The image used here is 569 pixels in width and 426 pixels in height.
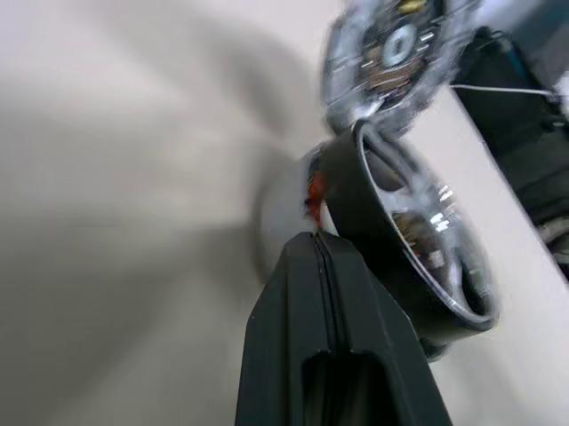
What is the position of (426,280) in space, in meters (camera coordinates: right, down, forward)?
(0.036, 0.017, 0.090)

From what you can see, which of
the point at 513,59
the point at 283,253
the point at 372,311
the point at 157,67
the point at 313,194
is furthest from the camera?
the point at 513,59

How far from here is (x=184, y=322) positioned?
3.83 inches

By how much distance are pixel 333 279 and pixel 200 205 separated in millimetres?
66

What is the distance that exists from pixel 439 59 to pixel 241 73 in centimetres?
9.6

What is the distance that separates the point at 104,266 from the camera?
0.297 ft

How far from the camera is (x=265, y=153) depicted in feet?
0.525

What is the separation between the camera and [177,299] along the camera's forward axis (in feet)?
0.325

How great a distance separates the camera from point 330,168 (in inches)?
4.40

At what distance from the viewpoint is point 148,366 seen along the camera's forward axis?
0.086 metres

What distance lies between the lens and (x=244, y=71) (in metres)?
0.179

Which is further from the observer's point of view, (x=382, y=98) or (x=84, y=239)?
(x=382, y=98)

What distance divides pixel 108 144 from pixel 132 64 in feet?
0.136

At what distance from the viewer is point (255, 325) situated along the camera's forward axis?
6.5 centimetres

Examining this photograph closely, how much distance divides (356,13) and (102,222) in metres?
0.108

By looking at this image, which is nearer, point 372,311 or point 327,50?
point 372,311

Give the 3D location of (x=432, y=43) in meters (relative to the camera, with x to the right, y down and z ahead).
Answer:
(0.067, -0.078, 0.158)

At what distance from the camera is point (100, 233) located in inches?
3.70

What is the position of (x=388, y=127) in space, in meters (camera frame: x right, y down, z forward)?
(0.050, -0.042, 0.169)

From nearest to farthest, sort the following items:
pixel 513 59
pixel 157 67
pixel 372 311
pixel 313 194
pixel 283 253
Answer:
pixel 372 311, pixel 283 253, pixel 313 194, pixel 157 67, pixel 513 59

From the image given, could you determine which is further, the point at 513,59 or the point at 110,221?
the point at 513,59

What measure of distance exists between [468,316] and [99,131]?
123 millimetres

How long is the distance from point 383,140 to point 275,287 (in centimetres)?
9.2
